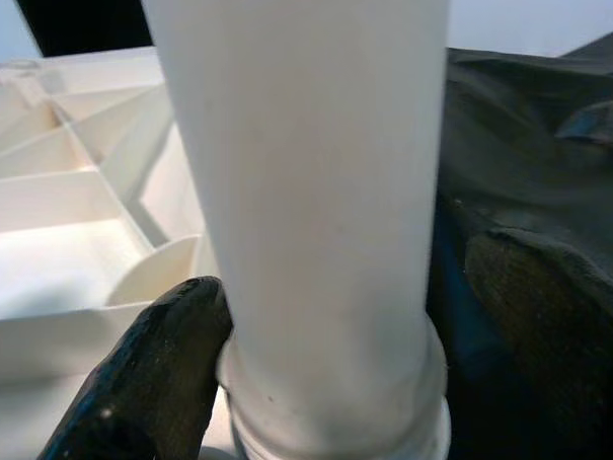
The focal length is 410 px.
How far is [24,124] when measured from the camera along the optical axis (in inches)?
13.40

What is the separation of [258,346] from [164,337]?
0.70 inches

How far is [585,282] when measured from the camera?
0.068 meters

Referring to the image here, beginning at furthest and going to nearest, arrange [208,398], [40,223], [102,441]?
1. [40,223]
2. [208,398]
3. [102,441]

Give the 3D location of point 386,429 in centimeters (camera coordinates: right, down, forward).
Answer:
(1.4, 3.4, 7.0)

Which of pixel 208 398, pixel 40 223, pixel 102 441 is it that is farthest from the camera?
pixel 40 223

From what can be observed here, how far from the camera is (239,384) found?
0.075m

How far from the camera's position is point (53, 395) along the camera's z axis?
0.493 ft

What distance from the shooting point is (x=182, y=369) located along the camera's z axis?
2.92 inches

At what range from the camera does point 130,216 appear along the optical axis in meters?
0.244

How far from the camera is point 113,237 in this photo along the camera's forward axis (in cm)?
22.8

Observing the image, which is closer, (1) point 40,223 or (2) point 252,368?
(2) point 252,368

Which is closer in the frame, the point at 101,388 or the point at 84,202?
the point at 101,388

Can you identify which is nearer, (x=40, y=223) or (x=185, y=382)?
(x=185, y=382)

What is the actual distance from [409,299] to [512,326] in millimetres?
34

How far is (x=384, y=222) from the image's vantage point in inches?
2.16

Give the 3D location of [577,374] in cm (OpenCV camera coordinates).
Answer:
(4.3, 2.3, 6.5)

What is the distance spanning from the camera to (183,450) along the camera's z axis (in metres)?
0.071

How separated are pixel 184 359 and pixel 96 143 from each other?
0.304 meters

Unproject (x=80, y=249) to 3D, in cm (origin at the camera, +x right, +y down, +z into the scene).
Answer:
(-12.0, 1.0, 21.8)

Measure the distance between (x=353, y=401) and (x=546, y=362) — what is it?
0.035 metres

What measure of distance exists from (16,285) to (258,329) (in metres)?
0.182

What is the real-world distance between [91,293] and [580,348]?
7.36 inches
